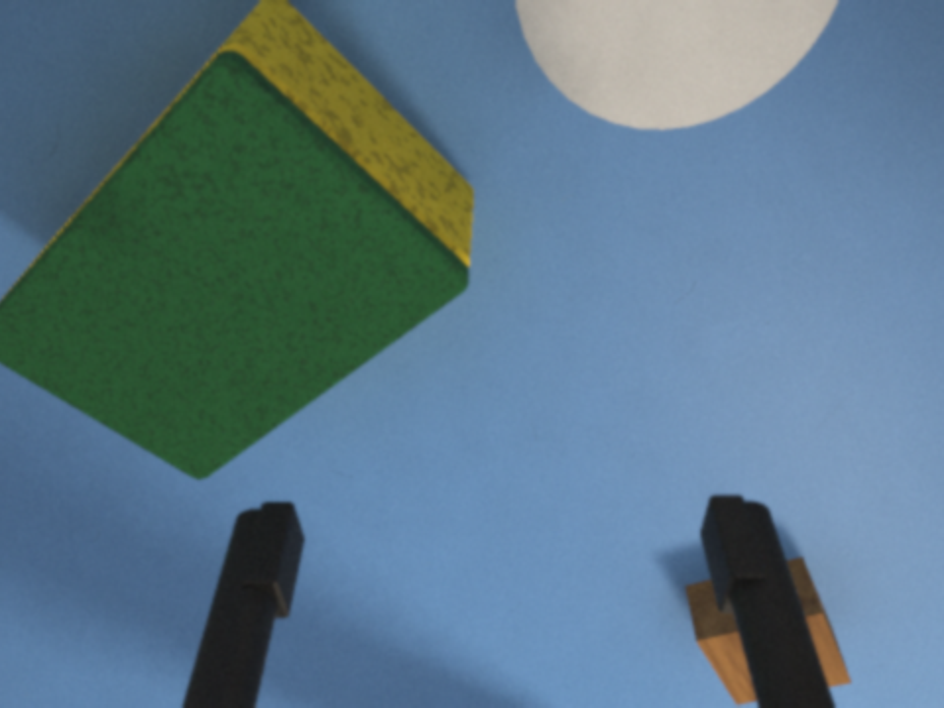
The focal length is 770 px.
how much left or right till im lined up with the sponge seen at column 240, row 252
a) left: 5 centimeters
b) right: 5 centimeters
a) left: 5 centimeters
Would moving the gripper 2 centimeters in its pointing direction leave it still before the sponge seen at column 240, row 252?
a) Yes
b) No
a) Yes
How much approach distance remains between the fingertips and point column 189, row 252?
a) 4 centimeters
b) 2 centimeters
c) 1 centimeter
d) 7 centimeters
a) 4 centimeters
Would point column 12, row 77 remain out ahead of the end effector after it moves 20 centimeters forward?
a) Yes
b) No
b) No
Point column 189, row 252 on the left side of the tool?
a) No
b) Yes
b) Yes
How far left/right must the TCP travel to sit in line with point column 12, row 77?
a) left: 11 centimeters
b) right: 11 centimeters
a) left: 11 centimeters
